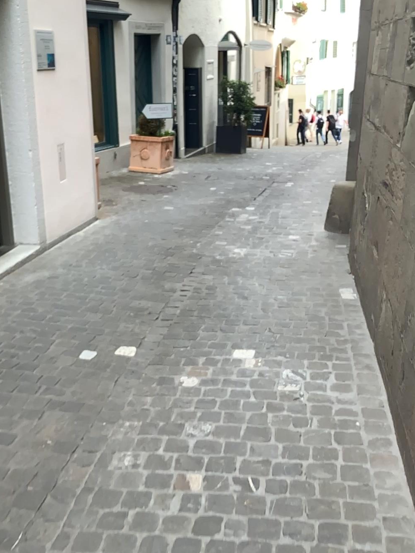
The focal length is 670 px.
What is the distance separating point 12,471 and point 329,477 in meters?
1.18

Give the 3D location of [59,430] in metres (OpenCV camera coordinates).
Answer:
(-0.62, 0.65, 2.83)

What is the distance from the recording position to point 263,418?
2893mm

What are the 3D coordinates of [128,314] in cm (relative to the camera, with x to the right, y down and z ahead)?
(-49, 24, 413)

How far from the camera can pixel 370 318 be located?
12.6ft

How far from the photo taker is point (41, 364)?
3414mm

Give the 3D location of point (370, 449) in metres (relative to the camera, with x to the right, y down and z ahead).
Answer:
(0.62, 0.66, 2.62)

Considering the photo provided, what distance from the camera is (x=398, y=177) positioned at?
3193 mm

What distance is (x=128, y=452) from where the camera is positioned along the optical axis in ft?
8.77

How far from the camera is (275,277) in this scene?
4826 millimetres

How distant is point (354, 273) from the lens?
183 inches

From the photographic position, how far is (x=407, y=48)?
3.23 meters

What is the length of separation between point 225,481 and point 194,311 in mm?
1803

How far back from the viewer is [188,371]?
338cm
